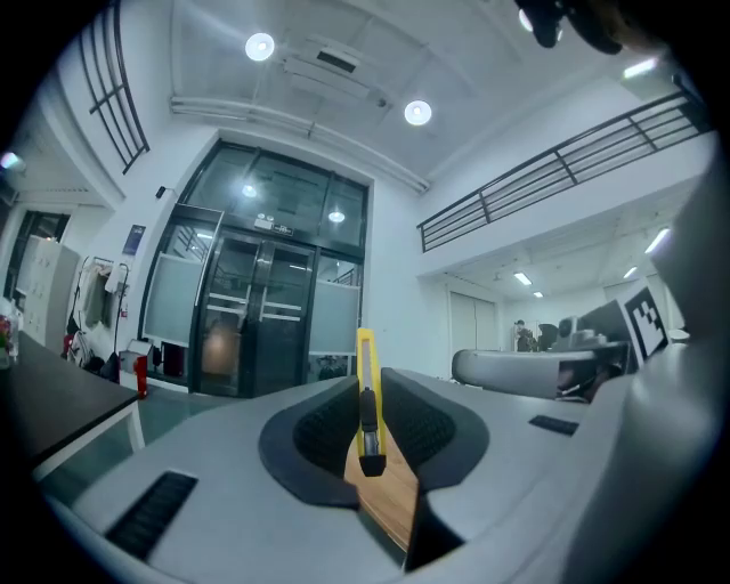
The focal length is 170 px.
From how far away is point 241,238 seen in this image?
2.226 meters

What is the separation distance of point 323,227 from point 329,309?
1.535 metres

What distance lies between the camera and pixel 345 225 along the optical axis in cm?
334.4

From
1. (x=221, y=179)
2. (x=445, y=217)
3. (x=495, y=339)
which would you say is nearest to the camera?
(x=221, y=179)

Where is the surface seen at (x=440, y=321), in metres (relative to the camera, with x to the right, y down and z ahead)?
(1.672, 0.751, 3.777)

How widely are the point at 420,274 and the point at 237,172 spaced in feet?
13.444

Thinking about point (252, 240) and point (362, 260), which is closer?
point (252, 240)

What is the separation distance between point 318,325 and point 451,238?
114.41 inches

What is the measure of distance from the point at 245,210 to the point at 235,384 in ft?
8.920

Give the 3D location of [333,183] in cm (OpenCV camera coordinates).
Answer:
(-75.4, -229.7, 337.2)

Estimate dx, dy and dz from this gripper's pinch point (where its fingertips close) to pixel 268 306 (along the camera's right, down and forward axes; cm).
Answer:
(-146.1, 20.4, 219.7)

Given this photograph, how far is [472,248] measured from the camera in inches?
99.40

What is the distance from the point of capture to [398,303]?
10.534ft

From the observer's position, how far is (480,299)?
16.593 feet

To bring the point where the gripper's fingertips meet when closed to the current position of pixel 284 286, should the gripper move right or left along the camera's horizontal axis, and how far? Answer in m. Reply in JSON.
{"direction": "left", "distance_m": 1.284}

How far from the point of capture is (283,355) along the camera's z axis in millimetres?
2297

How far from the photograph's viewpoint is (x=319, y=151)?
2.888 metres

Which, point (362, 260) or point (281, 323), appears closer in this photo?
point (281, 323)

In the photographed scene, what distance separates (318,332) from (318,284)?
0.787 metres

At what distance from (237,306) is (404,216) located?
3.698m

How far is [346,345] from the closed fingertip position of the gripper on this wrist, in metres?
2.938

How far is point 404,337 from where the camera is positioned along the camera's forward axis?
10.310 ft

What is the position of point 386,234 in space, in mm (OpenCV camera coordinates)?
(357, -1095, 3376)

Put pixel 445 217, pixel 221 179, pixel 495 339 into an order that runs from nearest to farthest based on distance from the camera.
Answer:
pixel 221 179 < pixel 445 217 < pixel 495 339

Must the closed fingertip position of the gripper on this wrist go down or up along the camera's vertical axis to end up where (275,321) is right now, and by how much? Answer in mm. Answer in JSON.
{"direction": "down", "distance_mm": 422}

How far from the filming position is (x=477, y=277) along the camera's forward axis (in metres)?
4.145

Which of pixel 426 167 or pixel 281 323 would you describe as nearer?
pixel 281 323
